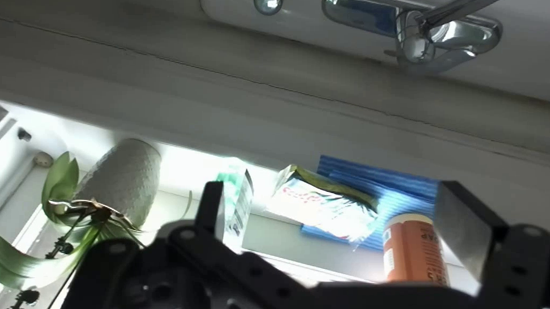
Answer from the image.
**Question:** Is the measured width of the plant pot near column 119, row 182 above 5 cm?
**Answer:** Yes

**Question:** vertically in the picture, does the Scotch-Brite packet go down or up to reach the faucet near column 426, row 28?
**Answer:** Up

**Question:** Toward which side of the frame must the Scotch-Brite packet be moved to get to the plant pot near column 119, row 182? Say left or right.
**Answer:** Left

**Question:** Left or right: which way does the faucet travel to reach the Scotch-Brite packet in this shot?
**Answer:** Left

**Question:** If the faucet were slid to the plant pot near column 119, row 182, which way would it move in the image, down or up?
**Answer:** Down

